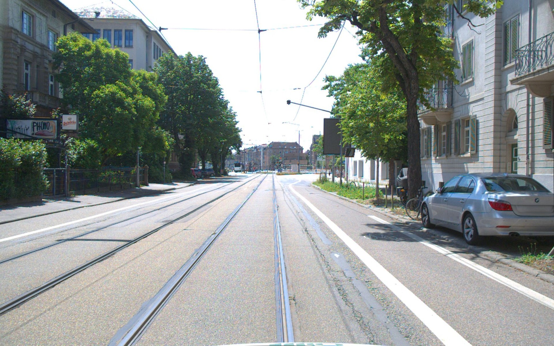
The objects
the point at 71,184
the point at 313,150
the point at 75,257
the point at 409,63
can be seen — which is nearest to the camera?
the point at 75,257

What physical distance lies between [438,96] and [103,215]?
18.4m

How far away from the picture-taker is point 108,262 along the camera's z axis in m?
7.66

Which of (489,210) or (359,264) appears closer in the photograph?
(359,264)

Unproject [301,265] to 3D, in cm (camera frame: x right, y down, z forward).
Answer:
(32, 148, 758)

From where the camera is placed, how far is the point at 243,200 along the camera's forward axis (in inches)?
939

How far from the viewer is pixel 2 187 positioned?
59.9 feet

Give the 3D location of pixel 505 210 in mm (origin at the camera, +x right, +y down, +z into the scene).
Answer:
(4324, 738, 8997)

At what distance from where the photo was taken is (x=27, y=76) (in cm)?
3207

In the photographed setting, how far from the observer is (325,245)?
31.4 ft

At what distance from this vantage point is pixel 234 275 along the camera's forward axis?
6.86m

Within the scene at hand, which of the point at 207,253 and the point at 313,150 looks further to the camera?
the point at 313,150

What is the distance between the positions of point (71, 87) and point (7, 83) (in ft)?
13.4

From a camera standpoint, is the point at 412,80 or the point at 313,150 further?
the point at 313,150

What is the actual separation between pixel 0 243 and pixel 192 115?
48798mm

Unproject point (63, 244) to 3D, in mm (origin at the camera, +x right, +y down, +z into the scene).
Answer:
(-4539, 1473, 9694)

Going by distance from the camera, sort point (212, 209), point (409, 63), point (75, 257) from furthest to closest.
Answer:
point (212, 209), point (409, 63), point (75, 257)

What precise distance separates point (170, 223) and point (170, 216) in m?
1.92

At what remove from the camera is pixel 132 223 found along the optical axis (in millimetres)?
13426

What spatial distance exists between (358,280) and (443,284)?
1266mm

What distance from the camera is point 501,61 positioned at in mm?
19193

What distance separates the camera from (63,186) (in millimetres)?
24534

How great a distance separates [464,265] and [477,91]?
15.0 meters
